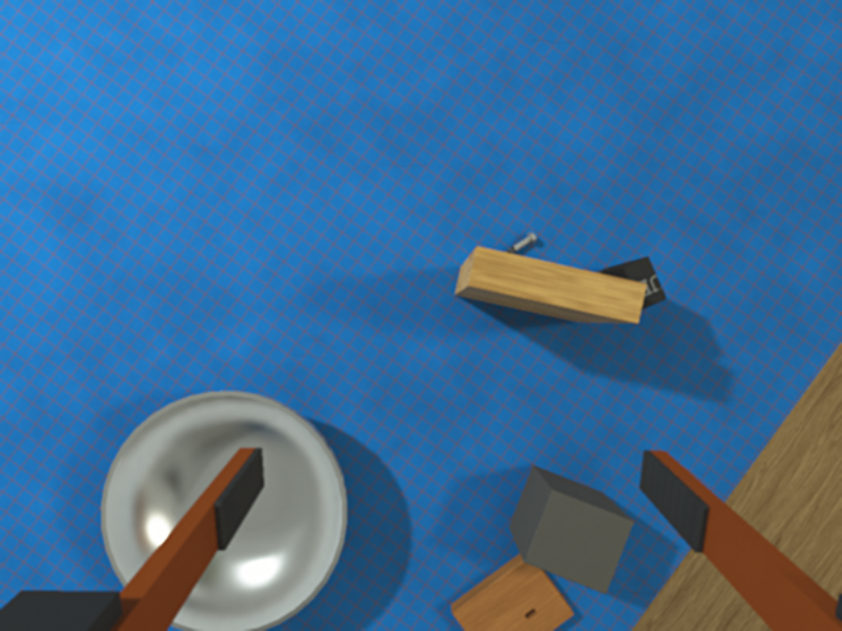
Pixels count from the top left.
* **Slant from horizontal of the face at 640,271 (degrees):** 0
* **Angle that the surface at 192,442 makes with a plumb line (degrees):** 58
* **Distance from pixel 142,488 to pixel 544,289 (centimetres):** 29.8
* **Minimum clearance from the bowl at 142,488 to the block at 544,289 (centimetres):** 12.9
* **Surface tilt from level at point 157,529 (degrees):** 45
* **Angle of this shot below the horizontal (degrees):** 89
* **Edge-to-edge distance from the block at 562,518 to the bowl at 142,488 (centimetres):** 11.5
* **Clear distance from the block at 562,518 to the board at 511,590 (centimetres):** 0.9
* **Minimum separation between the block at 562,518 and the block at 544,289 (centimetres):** 11.1
